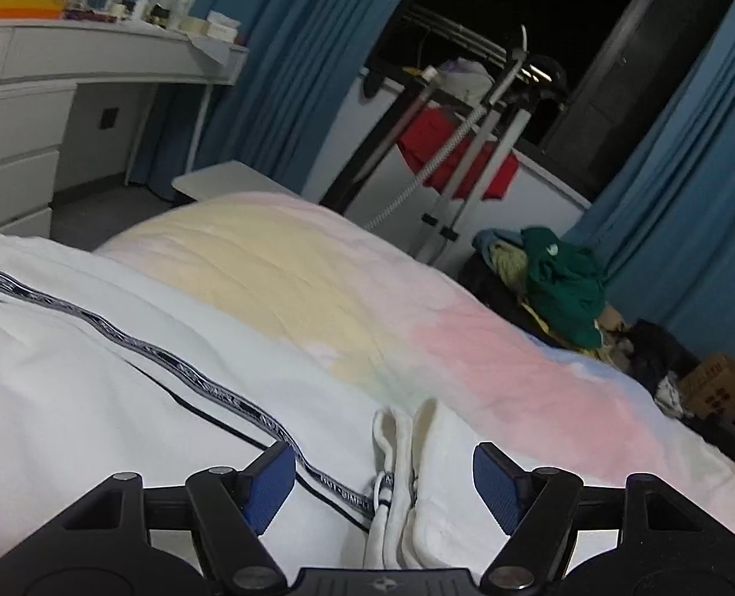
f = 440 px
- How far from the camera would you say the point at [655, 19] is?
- Around 4.3 feet
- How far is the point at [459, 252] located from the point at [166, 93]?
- Around 4.9 feet
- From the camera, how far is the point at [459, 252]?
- Around 5.7 feet
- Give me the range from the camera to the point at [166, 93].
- Around 5.6 feet
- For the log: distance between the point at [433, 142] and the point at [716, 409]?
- Around 5.2 feet
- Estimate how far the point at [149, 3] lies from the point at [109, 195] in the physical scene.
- Around 2.9 feet
